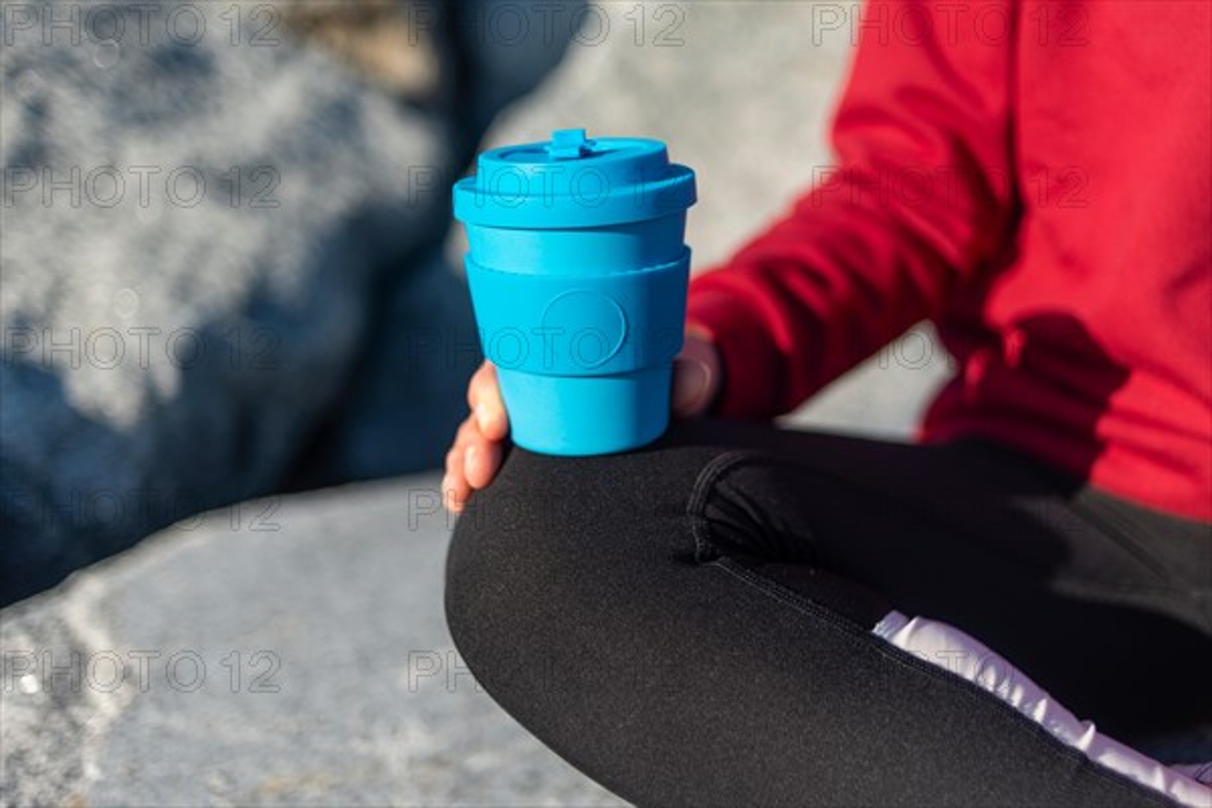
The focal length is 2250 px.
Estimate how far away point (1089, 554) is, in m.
0.981
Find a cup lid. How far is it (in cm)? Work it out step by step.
Pixel: (574, 182)
Edge pixels: (455, 190), (693, 176)
Size in pixels = √((693 - 455)² + (190 - 176)²) = 238 px
True size ≈ 8.8 cm
Depth = focal length × true size / size in pixels = 2250 × 8.8 / 238 = 83.2 cm
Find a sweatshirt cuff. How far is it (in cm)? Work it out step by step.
Pixel: (738, 354)
Edge pixels: (712, 289), (764, 417)
Size in pixels = √((764 - 712)² + (417 - 289)²) = 138 px
True size ≈ 6.1 cm
Depth = focal length × true size / size in pixels = 2250 × 6.1 / 138 = 99.5 cm
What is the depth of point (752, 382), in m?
1.007
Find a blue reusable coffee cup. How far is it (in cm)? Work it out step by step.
Pixel: (580, 283)
Edge pixels: (568, 130), (588, 453)
Size in pixels = √((588 - 568)² + (453 - 130)²) = 324 px
True size ≈ 12.2 cm
Depth = focal length × true size / size in pixels = 2250 × 12.2 / 324 = 84.7 cm
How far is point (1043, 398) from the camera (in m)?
1.016
